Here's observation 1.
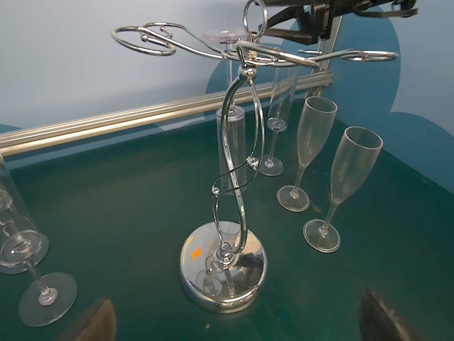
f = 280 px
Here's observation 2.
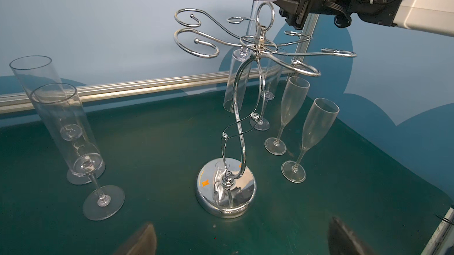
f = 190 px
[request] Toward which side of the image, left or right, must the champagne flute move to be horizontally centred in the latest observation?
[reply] left
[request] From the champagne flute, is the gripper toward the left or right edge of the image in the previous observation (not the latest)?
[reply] left
